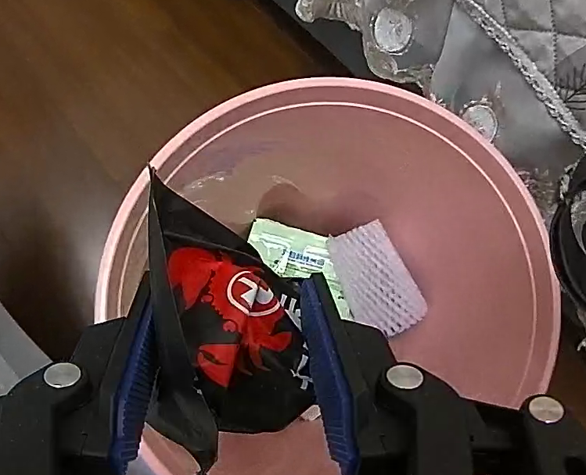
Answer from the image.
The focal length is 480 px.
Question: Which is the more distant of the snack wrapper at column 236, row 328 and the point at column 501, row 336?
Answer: The point at column 501, row 336

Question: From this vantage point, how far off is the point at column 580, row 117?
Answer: 27.0 cm

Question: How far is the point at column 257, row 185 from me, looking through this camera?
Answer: 34.2 cm

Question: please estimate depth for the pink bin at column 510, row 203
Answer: 26.6 cm

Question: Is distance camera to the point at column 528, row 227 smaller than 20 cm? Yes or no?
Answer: No

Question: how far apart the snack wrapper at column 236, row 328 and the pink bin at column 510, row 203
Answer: 22.0 cm

